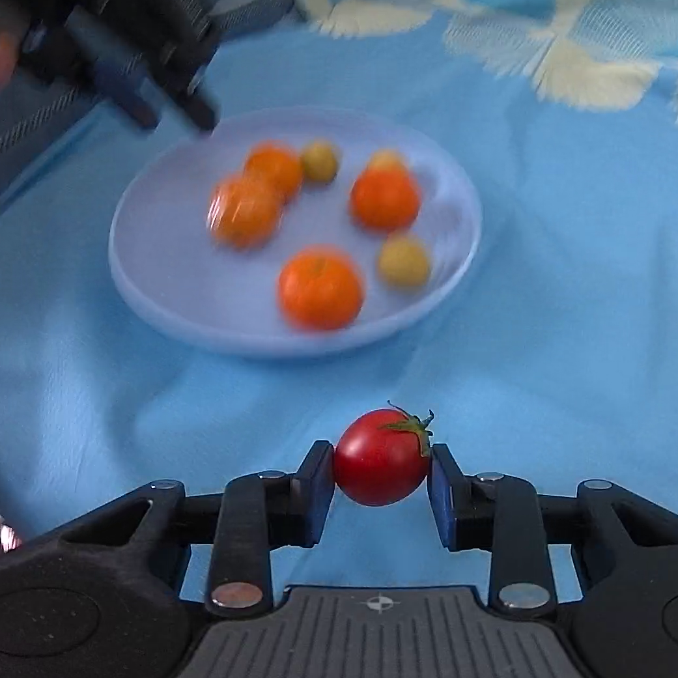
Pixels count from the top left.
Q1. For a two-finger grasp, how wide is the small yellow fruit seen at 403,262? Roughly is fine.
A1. 25 millimetres

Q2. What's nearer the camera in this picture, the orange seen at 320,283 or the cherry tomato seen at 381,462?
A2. The cherry tomato

